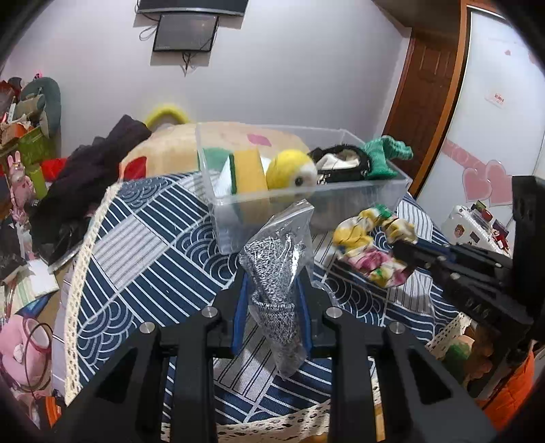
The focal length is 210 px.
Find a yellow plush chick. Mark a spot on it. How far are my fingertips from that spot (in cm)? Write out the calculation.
Where the fingertips would meet: pixel (272, 274), depth ≈ 13.1 cm
Yellow plush chick: pixel (291, 172), depth ≈ 17.1 cm
Forward = object depth − fingertip depth = 17.1 − 13.1 = 4.0 cm
Right of the fingertips ≈ 1.6 cm
Down from the fingertips ≈ -7.4 cm
Straight-line distance = √(forward² + right² + down²) = √(4.0² + 1.6² + (-7.4)²) = 8.6 cm
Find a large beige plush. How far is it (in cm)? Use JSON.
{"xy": [170, 147], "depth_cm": 50.6}
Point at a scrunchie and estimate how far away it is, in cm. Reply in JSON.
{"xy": [371, 249], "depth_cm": 16.6}
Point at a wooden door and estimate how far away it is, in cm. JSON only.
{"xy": [429, 102], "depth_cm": 135.1}
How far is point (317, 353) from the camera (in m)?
0.065
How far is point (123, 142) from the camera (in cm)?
57.2
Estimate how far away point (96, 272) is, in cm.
14.8
